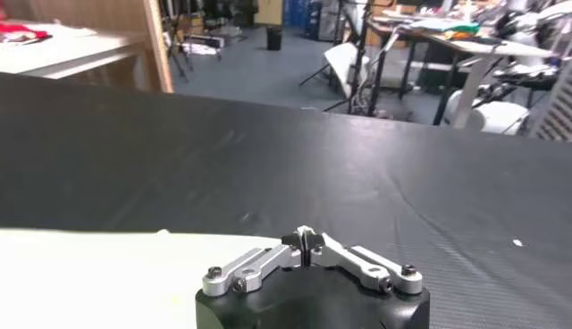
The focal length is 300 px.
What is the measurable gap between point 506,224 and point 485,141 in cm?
19.1

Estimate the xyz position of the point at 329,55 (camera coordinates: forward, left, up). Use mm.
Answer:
(2891, -411, 1112)

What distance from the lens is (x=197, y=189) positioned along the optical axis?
11.71 inches

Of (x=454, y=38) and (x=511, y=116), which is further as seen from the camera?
(x=511, y=116)

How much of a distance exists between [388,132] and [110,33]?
1.04m

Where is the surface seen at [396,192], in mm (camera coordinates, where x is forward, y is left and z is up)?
(313, -116, -25)

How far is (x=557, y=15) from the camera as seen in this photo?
176.7 cm

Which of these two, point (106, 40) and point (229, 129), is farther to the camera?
point (106, 40)

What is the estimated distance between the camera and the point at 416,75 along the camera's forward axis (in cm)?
365.7

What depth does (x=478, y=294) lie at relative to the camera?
21.3 cm

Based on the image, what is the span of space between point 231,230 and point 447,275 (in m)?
0.18

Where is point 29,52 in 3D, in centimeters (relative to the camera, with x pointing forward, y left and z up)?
(72.7, 64.3, 29.1)

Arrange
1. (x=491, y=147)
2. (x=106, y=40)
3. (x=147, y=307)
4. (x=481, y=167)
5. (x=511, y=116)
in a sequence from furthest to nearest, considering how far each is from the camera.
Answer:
(x=511, y=116)
(x=106, y=40)
(x=491, y=147)
(x=481, y=167)
(x=147, y=307)

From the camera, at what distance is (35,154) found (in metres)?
0.34

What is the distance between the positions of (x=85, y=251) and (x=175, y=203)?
80 mm

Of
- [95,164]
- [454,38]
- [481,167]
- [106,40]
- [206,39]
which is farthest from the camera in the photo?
[206,39]

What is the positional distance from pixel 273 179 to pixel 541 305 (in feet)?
0.80

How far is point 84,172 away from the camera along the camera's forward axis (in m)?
0.31

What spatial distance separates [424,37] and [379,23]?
58.4 cm

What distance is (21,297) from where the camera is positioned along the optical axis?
0.19 meters

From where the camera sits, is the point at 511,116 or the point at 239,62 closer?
the point at 511,116

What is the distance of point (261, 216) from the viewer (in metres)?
0.27

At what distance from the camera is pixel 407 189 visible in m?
0.32
